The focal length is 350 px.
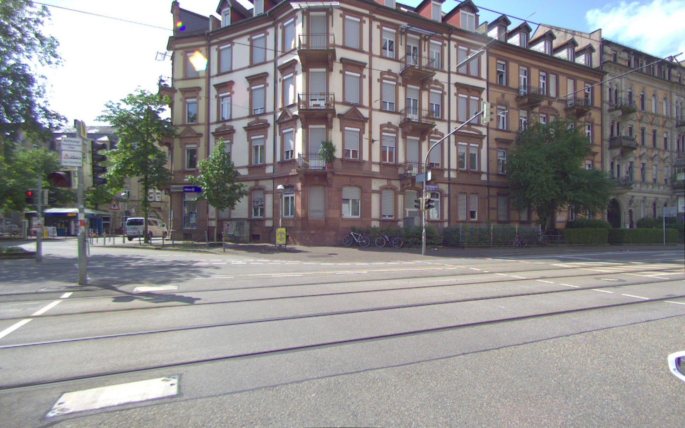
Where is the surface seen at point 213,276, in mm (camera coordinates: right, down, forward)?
(-3529, 1537, 9435)

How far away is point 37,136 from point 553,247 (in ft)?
93.6

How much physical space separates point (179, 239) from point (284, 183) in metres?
10.2

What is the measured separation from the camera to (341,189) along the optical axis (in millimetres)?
23271

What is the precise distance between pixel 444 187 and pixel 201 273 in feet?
68.0

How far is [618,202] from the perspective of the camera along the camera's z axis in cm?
3586

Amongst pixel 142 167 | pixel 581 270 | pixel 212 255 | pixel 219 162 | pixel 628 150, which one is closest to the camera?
pixel 581 270

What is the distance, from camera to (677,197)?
111 ft

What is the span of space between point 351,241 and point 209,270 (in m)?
12.5

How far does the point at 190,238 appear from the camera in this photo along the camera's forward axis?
2775cm

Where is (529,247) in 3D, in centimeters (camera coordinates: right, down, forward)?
(1112, 178, 2117)

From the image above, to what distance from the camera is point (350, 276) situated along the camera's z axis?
9.78m

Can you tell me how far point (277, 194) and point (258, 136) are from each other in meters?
4.74

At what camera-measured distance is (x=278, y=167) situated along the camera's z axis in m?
24.4

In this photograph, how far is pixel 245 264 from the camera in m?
12.2

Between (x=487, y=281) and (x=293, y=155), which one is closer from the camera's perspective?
(x=487, y=281)

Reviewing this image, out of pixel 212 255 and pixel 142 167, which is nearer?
pixel 212 255

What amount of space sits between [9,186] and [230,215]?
20249 millimetres

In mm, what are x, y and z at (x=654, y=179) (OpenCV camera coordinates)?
(33869, -3906, 38505)

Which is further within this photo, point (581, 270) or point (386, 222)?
point (386, 222)

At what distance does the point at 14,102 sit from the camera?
674 inches

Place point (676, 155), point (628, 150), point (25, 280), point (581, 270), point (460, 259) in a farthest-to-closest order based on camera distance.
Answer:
point (676, 155) > point (628, 150) > point (460, 259) > point (581, 270) > point (25, 280)

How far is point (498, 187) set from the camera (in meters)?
29.1
